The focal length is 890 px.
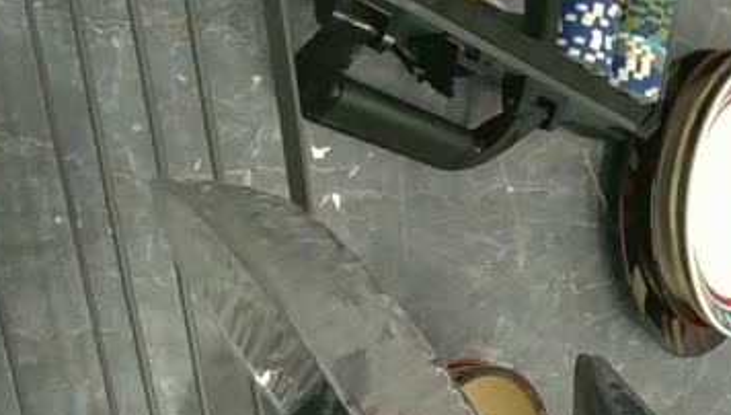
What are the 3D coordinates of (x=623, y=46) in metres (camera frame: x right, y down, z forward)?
(0.143, -0.089, 0.483)

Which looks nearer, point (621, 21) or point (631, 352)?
point (621, 21)

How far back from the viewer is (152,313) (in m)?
0.381

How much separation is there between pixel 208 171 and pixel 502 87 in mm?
154

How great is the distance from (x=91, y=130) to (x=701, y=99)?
37.8cm

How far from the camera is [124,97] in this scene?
370 mm

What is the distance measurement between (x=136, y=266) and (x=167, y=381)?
5.1 cm

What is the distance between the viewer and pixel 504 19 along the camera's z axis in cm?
43.6

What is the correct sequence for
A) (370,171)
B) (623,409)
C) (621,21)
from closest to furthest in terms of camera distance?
(623,409)
(370,171)
(621,21)

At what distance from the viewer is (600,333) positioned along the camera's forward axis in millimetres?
588

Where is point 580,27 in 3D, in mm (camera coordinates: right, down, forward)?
(110, -92, 449)

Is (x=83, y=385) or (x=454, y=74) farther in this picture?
(x=454, y=74)

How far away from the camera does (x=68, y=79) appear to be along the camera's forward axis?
0.356 metres

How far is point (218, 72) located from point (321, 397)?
0.293 metres

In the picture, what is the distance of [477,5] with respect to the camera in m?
0.424

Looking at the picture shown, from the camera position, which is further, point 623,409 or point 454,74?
point 454,74

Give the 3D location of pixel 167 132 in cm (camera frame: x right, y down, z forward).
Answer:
(-7.9, -3.0, 38.1)

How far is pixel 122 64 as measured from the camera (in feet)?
1.209

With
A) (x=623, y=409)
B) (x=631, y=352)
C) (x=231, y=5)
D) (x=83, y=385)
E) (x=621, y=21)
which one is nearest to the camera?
(x=623, y=409)

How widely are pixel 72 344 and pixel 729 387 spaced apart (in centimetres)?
56.1

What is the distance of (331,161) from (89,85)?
4.68 inches

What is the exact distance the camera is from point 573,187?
55.8 centimetres

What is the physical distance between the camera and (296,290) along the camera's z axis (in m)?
0.149
